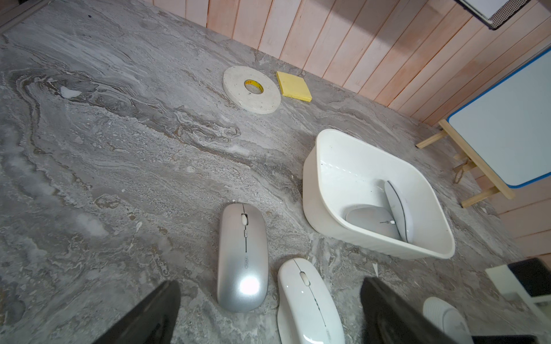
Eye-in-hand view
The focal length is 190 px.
[INFO] gap fingertips the white mouse at (x=308, y=320): 12.8 centimetres
[INFO] the silver mouse at (x=242, y=289) forward separation from the fingertips along the approach axis: 5.9 centimetres
[INFO] Wrist image vertical direction from the tool axis for the silver mouse at (x=242, y=289): Down
[INFO] hand lateral shift for the silver mouse at (x=242, y=289): 2.8 centimetres left
